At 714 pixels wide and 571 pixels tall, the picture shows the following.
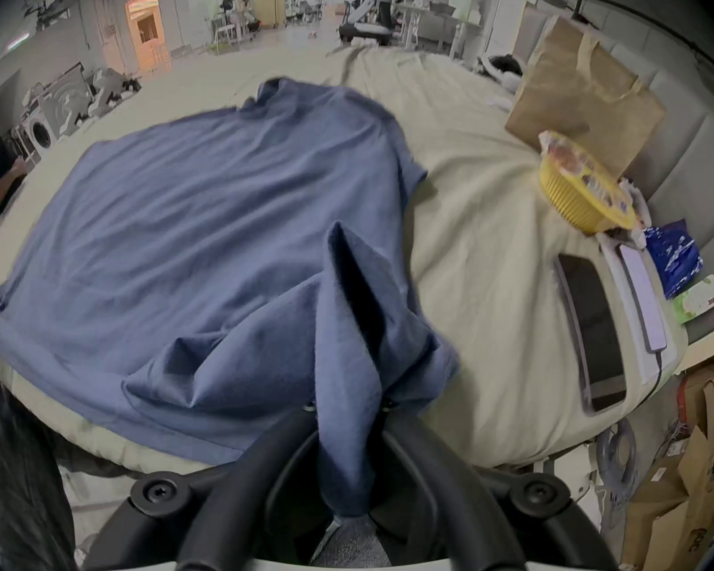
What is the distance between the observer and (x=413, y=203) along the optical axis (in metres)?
0.232

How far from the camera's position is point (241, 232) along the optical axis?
0.200 metres

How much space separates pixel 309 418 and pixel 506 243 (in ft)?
0.760

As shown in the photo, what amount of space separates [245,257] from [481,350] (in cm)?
19.4

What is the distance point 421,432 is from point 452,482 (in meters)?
0.022

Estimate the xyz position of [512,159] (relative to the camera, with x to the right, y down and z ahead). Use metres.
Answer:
(0.231, -0.186, 0.302)

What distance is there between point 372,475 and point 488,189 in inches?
11.53

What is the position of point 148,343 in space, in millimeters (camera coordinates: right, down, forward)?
(-157, 44, 147)

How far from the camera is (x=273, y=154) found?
0.839 ft

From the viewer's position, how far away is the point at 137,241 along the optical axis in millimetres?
187

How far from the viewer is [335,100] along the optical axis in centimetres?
28.4

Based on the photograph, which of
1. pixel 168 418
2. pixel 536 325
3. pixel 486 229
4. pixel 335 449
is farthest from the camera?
pixel 486 229

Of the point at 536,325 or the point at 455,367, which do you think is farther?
the point at 536,325

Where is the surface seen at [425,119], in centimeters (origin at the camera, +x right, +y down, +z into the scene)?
(10.5, -25.1, 32.5)

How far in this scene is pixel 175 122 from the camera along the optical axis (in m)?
0.305

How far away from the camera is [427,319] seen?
177 millimetres

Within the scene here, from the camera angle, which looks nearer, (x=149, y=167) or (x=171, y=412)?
(x=171, y=412)

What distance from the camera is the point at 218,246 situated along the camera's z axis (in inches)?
7.54

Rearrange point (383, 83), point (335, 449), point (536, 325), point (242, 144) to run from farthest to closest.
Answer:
point (383, 83) > point (242, 144) > point (536, 325) > point (335, 449)

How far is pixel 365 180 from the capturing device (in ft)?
0.744

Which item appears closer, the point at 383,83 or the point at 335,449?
the point at 335,449

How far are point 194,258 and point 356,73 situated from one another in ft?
1.683

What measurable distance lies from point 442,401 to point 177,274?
8.82 inches
